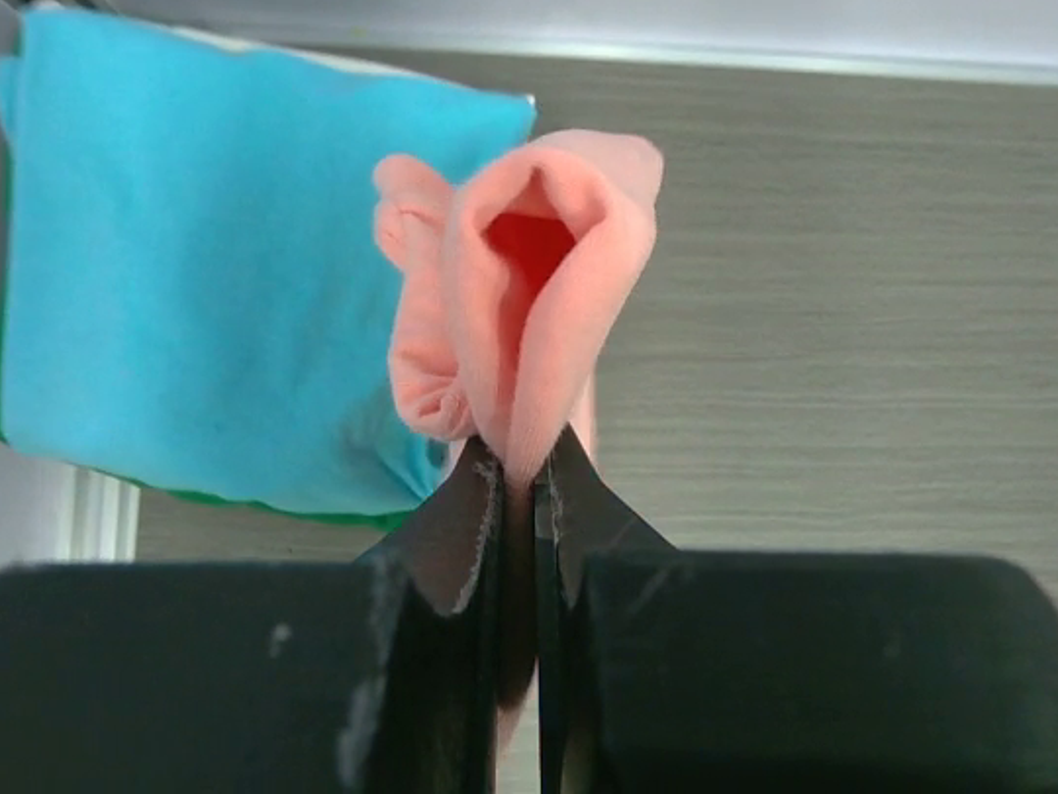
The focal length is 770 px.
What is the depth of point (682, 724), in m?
0.03
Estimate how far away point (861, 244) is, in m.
0.48
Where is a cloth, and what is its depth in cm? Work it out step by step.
Location: (200, 298)
Opposite edges: (185, 490), (271, 51)
Apparent size = sqrt((271 - 185)^2 + (490 - 51)^2) = 447 px
Actual size: about 19.2 cm
Distance from the camera = focal length * actual size / apparent size = 770 * 19.2 / 447 = 33.1 cm
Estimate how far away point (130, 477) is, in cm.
32.8
